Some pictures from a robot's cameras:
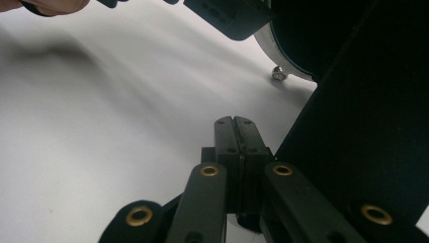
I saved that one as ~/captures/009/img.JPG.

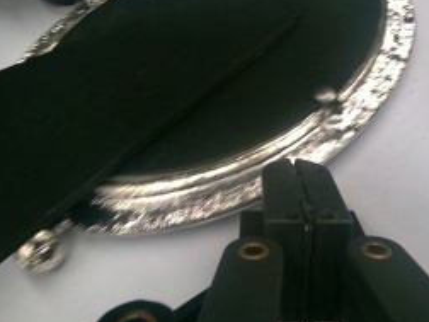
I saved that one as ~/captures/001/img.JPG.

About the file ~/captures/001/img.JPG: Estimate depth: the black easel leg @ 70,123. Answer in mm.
126 millimeters
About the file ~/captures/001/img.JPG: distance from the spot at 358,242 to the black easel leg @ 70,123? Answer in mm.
97 millimeters
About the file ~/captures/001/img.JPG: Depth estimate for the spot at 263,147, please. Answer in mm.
110 millimeters
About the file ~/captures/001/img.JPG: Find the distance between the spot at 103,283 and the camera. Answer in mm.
110 millimeters
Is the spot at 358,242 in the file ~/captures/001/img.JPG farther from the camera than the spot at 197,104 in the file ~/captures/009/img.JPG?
no
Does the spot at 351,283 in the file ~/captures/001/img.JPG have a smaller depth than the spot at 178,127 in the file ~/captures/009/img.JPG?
yes
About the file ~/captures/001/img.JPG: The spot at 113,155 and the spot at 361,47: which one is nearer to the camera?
the spot at 113,155
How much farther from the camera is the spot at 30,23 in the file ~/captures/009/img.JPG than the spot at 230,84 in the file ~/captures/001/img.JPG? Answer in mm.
47 millimeters
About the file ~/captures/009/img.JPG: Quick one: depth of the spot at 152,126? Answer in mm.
135 millimeters
